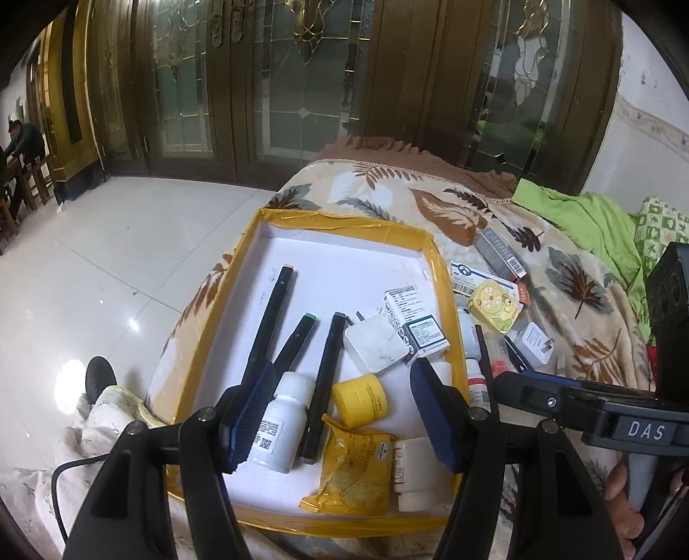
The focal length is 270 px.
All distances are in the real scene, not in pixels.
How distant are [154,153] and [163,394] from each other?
71.65 inches

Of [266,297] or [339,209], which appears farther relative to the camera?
[339,209]

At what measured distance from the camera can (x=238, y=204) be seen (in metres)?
1.155

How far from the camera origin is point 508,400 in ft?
0.374

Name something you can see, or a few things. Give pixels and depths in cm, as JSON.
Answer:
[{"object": "yellow packet", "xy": [353, 467], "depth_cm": 15.8}, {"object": "yellow-taped cardboard tray", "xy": [432, 247], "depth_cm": 30.0}, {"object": "yellow jar", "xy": [360, 393], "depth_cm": 18.6}, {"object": "white charger", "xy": [375, 347], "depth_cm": 22.9}, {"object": "medicine box", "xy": [415, 321], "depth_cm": 23.8}, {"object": "small white bottle", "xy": [415, 471], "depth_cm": 15.4}]

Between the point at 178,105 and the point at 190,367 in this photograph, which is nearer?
the point at 190,367

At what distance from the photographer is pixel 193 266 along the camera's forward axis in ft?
2.884

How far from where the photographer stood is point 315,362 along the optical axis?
234 mm

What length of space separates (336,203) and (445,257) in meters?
0.186

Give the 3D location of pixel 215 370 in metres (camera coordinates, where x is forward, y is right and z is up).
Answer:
(0.208, -0.112, -0.071)

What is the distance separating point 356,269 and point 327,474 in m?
0.224

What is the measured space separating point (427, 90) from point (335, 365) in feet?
3.239

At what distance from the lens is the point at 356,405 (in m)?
0.181

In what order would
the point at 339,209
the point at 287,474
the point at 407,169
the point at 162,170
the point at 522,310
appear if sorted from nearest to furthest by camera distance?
1. the point at 287,474
2. the point at 522,310
3. the point at 339,209
4. the point at 407,169
5. the point at 162,170

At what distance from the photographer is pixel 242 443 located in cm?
7.2

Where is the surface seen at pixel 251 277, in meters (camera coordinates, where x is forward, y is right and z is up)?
(0.282, -0.101, 0.014)

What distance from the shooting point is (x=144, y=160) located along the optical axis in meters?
1.318

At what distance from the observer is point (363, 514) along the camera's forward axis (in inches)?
5.73
